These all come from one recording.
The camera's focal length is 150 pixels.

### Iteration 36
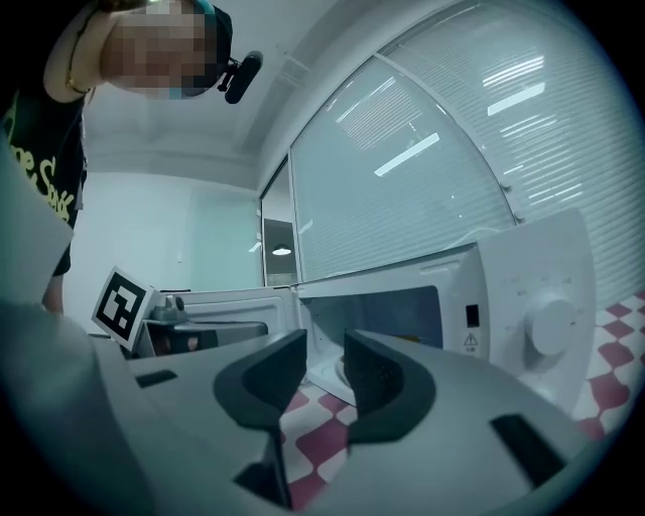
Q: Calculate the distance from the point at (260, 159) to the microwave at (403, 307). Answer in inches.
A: 105.1in
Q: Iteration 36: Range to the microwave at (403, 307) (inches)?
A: 16.2in

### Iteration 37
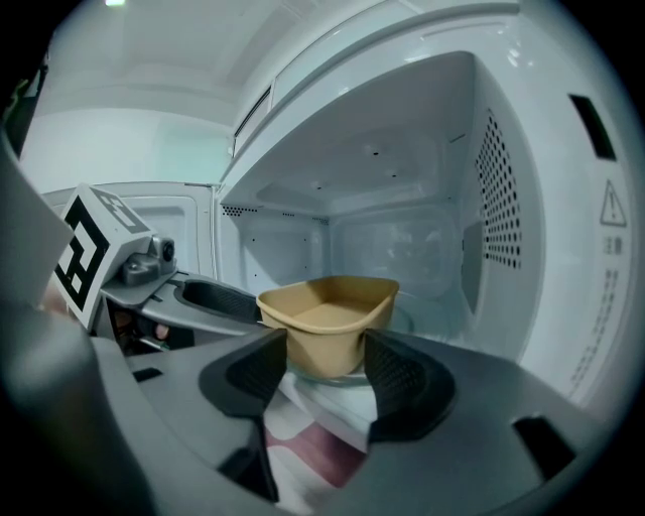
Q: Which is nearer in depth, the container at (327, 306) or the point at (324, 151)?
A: the point at (324, 151)
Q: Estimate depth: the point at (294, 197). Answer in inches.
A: 9.5in
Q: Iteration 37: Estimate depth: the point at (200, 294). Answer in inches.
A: 5.0in
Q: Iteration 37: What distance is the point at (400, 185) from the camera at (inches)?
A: 7.9in
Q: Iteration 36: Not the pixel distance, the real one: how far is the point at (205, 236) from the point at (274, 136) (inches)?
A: 62.0in
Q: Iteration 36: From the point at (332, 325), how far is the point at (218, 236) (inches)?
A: 68.0in
